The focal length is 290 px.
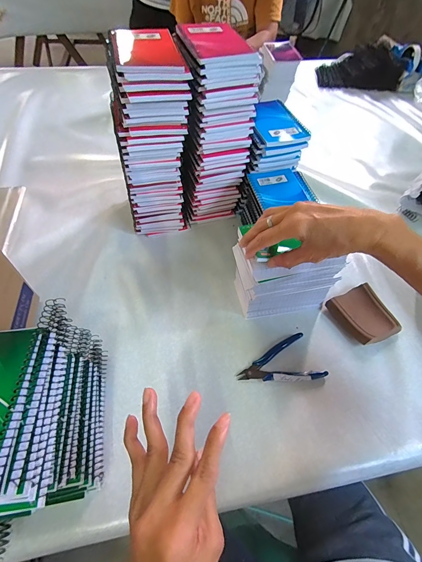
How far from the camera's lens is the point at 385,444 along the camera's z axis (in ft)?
1.221

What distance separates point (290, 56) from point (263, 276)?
81.5 cm

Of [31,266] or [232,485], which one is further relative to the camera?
[31,266]

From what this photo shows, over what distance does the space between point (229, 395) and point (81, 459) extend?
0.622ft

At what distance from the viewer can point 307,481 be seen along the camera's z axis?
35.0cm

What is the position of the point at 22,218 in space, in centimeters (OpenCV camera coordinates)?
(-37.9, -12.6, 58.7)

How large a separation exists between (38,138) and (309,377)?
85.6 centimetres

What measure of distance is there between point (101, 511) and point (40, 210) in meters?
0.541

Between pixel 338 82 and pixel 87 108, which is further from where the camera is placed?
pixel 338 82

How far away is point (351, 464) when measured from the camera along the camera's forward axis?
1.179 feet

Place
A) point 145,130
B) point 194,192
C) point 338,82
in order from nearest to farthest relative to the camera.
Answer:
point 145,130 < point 194,192 < point 338,82

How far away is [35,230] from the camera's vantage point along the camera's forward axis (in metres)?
0.569

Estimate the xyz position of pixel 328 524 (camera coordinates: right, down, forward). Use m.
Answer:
(0.190, 0.392, 0.471)

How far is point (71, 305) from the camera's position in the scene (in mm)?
469

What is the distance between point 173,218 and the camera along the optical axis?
0.560m

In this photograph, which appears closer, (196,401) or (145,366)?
(196,401)

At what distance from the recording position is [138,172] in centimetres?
47.4

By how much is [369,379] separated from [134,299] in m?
0.378

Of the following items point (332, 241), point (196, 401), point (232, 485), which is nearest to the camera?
point (196, 401)

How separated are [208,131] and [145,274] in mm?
253

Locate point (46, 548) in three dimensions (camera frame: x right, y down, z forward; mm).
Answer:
(-173, 281, 308)

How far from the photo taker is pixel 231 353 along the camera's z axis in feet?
1.438

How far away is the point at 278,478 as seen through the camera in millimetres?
349
